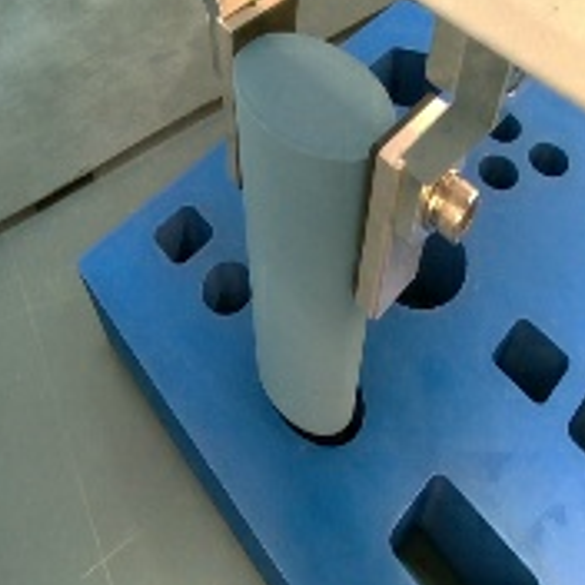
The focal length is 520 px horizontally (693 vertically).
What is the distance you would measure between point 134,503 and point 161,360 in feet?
0.195

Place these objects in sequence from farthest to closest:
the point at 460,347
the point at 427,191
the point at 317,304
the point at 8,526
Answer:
1. the point at 8,526
2. the point at 460,347
3. the point at 317,304
4. the point at 427,191

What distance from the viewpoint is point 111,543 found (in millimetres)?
224

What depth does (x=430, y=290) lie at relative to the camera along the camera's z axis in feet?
0.871

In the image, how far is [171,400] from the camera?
0.201 m

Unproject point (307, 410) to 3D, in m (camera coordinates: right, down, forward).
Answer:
(0.005, 0.029, 0.172)

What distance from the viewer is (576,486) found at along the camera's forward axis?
0.586 feet

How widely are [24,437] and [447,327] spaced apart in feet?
0.663

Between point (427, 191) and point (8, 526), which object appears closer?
point (427, 191)

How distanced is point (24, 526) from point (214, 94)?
0.231 m

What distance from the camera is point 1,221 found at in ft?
1.023

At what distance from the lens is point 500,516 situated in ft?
0.573

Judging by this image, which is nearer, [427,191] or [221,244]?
[427,191]

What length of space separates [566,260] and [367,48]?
14.4 cm

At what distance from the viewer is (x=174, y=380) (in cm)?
20.5

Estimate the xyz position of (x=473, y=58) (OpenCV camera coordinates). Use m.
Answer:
(0.033, -0.032, 0.097)

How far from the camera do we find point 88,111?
0.327 metres

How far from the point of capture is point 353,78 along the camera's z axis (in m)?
0.124

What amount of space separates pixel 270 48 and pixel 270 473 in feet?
0.358

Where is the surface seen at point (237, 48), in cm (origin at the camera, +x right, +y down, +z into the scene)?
(-1.4, -4.5, 13.1)

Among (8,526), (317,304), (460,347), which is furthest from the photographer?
(8,526)

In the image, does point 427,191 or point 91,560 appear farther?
point 91,560

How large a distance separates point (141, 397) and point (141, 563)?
6.3cm
